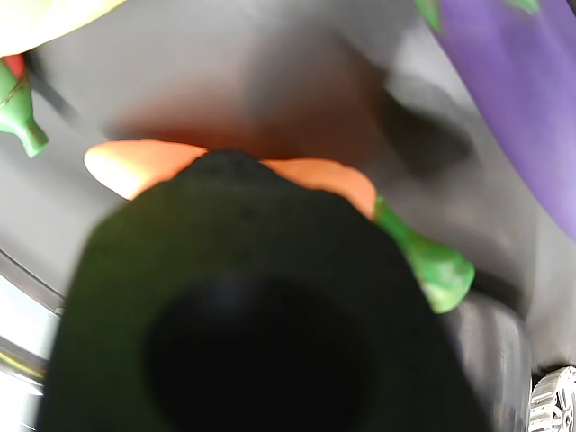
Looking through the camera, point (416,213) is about 5.2 inches away.
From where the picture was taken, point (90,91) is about 4.5 inches away.
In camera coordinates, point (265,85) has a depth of 4.1 inches.
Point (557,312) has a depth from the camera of 6.8 inches.
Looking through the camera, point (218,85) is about 4.2 inches away.
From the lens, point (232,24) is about 3.5 inches away.
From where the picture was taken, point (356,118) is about 4.2 inches away.
